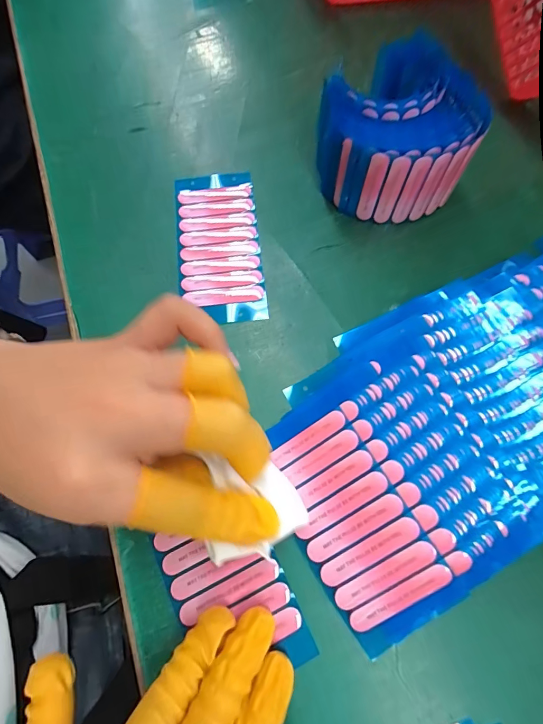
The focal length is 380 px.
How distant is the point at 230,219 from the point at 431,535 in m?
0.222

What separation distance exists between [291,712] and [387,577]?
2.83 inches

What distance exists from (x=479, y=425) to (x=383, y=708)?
0.445 ft

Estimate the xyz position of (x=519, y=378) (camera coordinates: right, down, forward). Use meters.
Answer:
(0.130, 0.009, 0.197)

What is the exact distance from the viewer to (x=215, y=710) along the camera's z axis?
0.147 meters

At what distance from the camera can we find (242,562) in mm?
188

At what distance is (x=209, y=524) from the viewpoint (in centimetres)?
14.1

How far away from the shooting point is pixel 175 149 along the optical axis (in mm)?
284

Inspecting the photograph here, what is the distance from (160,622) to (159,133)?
0.322 meters

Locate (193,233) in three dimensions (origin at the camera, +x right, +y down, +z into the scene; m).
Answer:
(-0.053, -0.087, 0.256)

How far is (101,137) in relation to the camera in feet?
0.951

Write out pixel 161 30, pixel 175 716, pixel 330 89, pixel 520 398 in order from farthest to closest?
1. pixel 161 30
2. pixel 330 89
3. pixel 520 398
4. pixel 175 716

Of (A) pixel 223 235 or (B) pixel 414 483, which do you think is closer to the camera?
(B) pixel 414 483

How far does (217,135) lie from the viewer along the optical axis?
0.948 ft

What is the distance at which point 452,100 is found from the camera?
0.217 metres

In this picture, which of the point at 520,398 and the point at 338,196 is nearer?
the point at 520,398

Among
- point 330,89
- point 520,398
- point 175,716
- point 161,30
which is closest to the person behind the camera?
point 175,716

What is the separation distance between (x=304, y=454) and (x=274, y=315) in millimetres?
88

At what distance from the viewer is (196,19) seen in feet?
1.113

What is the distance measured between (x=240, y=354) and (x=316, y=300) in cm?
6.0

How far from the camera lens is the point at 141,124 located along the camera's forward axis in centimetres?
29.5

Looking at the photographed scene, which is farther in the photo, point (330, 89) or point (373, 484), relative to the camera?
point (330, 89)

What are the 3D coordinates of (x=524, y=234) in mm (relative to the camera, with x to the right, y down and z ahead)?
(169, -85, 252)
